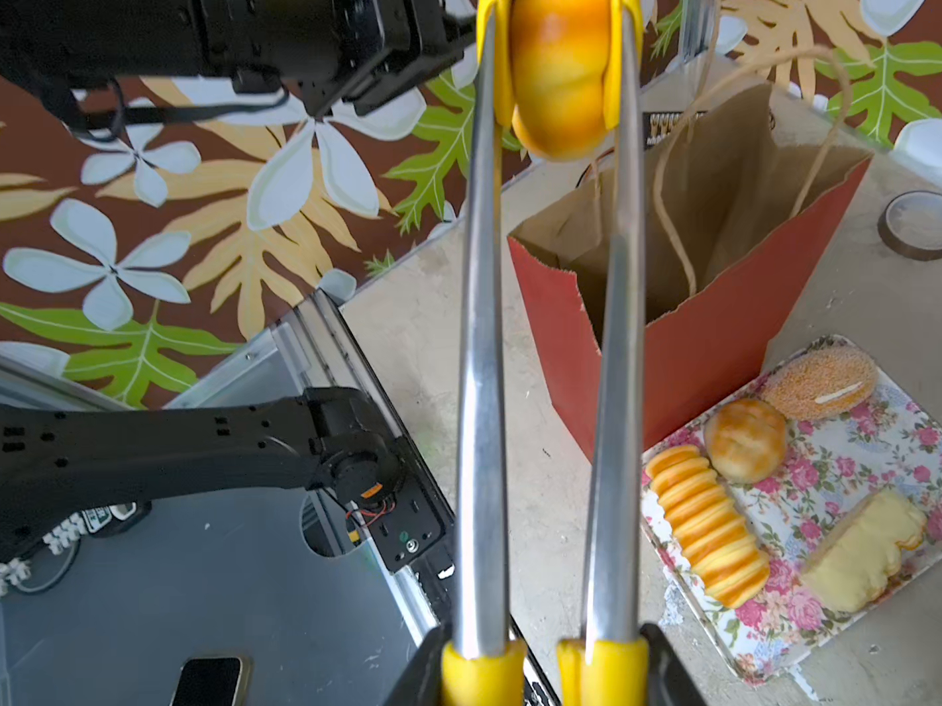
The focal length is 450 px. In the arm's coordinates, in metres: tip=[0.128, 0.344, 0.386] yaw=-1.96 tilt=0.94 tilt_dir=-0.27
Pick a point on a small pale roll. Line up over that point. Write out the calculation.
Small pale roll: at (826, 382)
Spot straight below the gripper: (541, 650)
Offset right in the picture ≈ 0.230 m
Offset up in the picture ≈ 0.211 m
Picture right, in the arm's axes = (cos(yaw), sin(yaw)) = (cos(-1.96), sin(-1.96)) = (-0.379, -0.925)
Picture up, in the arm's axes = (-sin(yaw), cos(yaw)) = (0.925, -0.379)
Move = offset right * picture right + offset up * picture up = 0.230 * (-0.379, -0.925) + 0.211 * (0.925, -0.379) = (0.108, -0.293) m
Target = tip + move = (0.128, 0.344) + (0.108, -0.293) = (0.236, 0.051) m
Distance to move = sqrt(0.108^2 + (-0.293)^2) = 0.312 m
Lined up already (within 0.02 m)? 0.312 >= 0.02, so no
